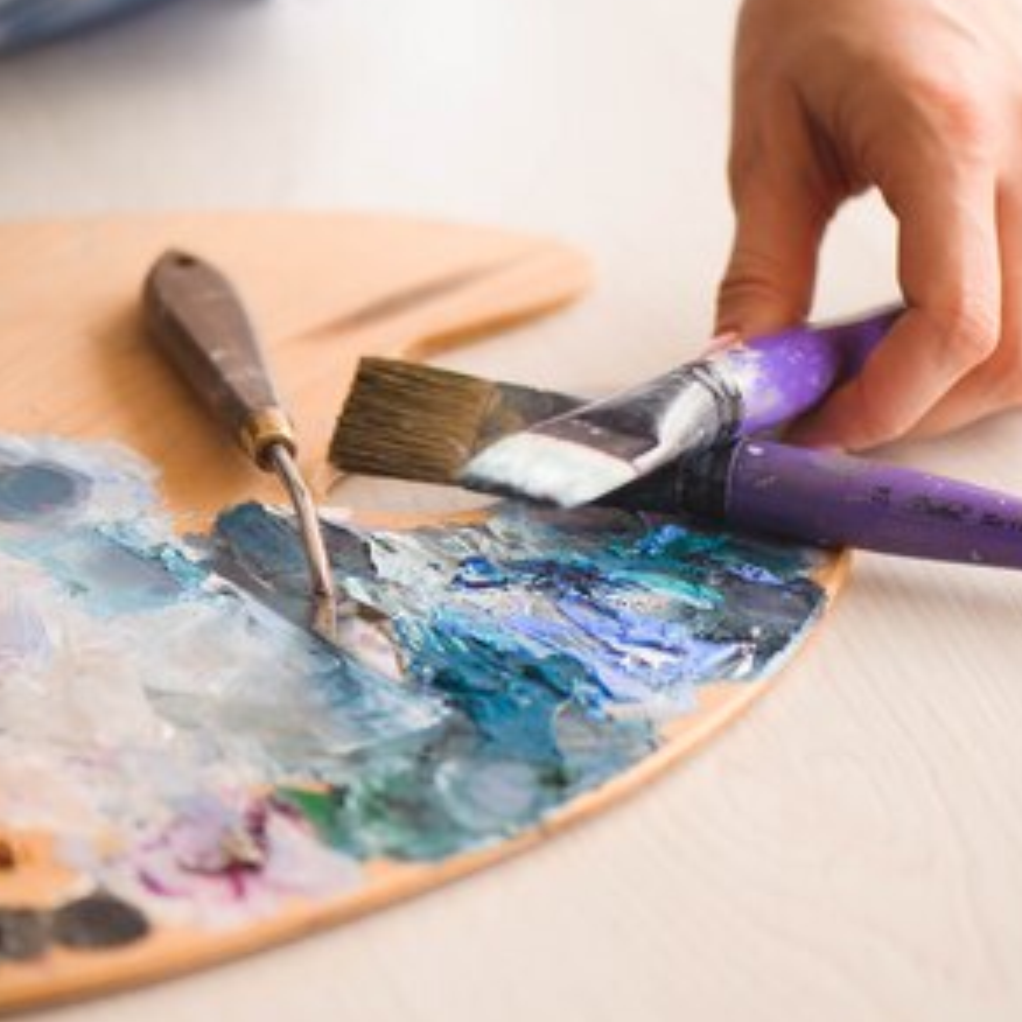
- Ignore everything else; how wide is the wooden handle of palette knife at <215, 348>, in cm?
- 1.8 centimeters
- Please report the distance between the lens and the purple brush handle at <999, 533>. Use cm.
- 79.5 centimeters
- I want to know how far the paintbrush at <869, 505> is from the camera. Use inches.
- 31.4 inches
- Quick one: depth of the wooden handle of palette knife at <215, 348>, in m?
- 0.835 meters
